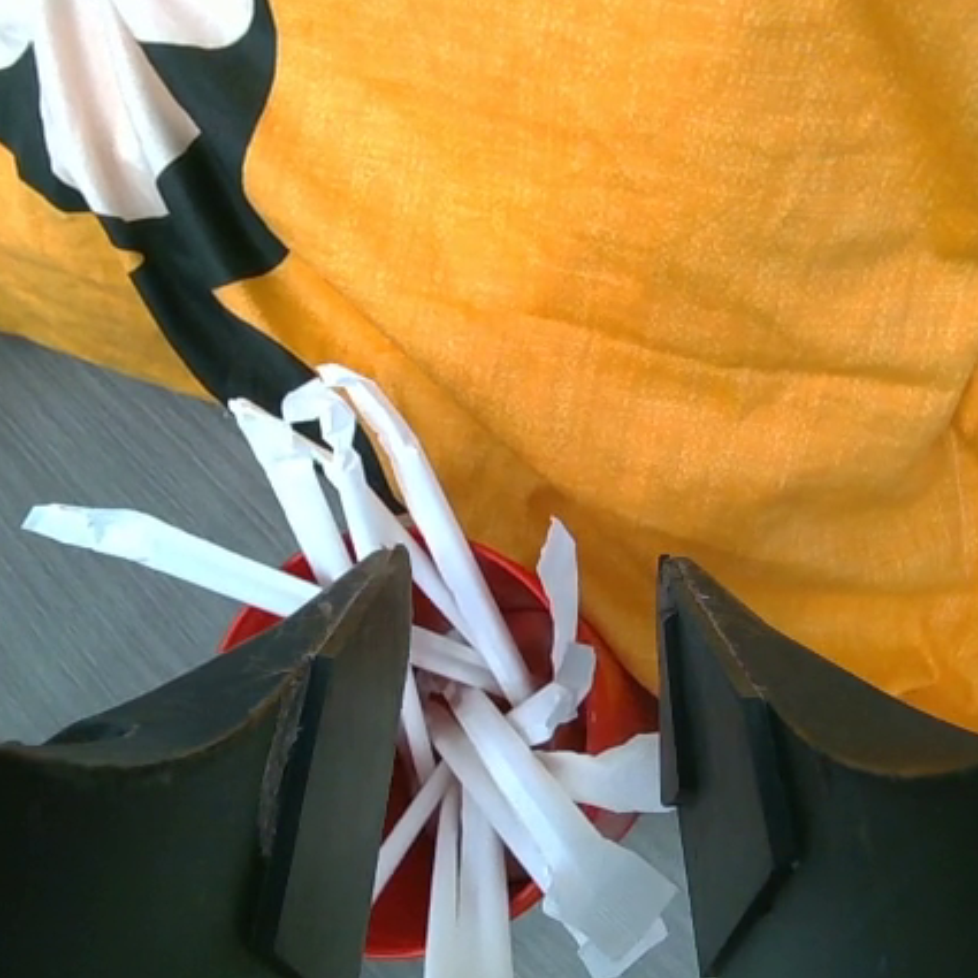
How far away from the fingertips is the orange cloth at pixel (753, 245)?
10.2 centimetres
